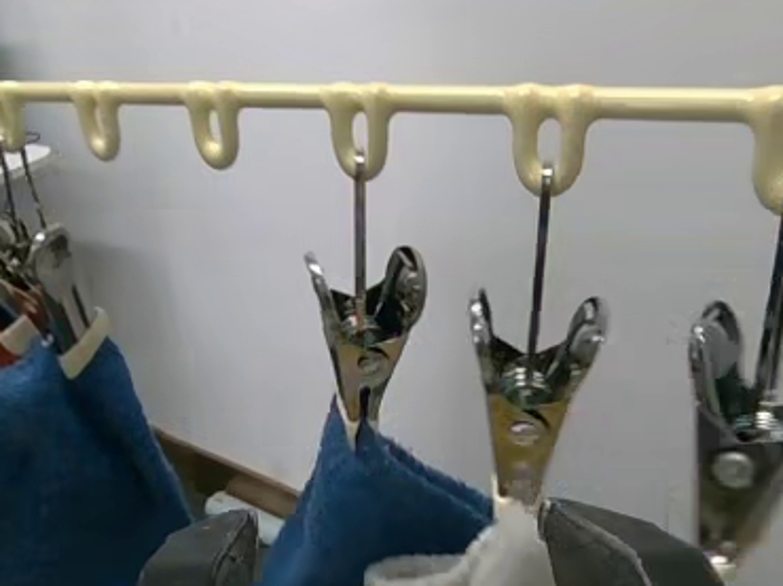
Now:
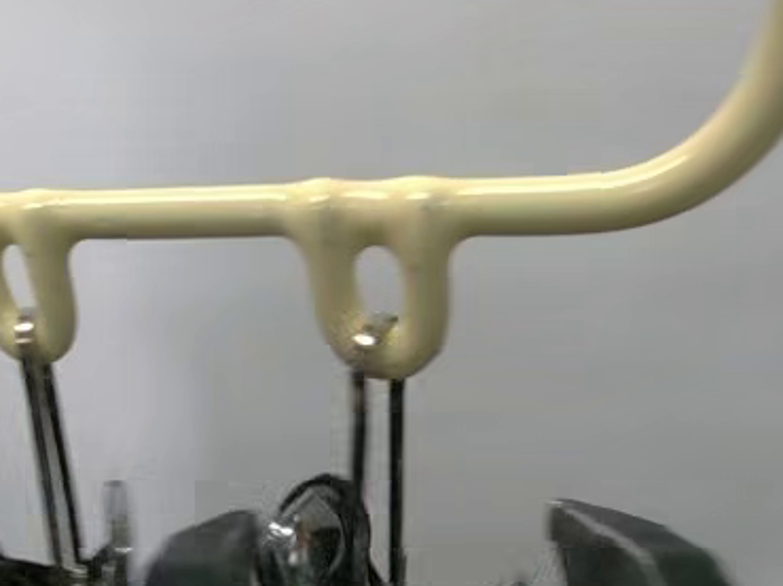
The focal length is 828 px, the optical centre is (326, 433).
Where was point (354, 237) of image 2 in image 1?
moved
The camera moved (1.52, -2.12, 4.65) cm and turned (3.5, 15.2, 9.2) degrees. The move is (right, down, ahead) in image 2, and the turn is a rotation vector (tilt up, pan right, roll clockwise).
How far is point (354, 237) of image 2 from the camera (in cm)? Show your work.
Same point in image 1: it moved, so can't triangulate
Estimated depth ≈ 13.7 cm
